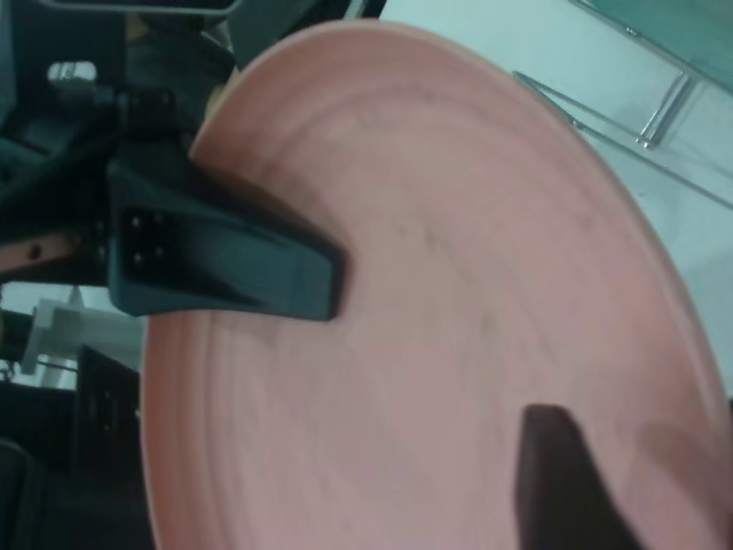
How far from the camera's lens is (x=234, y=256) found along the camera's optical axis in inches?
9.08

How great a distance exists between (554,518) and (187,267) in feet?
0.576

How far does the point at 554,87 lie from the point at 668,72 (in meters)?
0.079

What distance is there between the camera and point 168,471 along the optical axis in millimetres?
274

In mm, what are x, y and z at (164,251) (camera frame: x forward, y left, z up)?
(238, 67, 10)

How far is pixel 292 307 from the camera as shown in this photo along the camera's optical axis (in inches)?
9.05

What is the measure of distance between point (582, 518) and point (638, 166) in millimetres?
297

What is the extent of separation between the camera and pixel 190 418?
27.5cm

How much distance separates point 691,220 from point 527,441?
23.8 cm

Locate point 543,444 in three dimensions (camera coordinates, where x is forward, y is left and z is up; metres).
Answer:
(0.107, -0.028, -0.025)

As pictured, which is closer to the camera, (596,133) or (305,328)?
(305,328)

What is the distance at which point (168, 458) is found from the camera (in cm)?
27.5

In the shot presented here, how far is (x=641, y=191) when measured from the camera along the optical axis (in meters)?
0.343

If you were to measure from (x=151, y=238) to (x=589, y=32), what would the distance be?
29.0cm

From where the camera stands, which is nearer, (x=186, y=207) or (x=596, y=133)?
(x=186, y=207)

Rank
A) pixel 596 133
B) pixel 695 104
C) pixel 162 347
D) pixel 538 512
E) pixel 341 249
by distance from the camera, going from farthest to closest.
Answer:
pixel 596 133 → pixel 695 104 → pixel 162 347 → pixel 341 249 → pixel 538 512

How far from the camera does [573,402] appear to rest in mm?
160

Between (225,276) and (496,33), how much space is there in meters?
0.333

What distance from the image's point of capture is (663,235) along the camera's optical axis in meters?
0.326

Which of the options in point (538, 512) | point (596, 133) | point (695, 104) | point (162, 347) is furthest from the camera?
point (596, 133)

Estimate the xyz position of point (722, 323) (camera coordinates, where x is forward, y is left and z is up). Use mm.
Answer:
(290, -149, -18)

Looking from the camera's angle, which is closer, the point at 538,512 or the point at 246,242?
the point at 538,512

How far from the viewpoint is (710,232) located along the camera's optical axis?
304mm
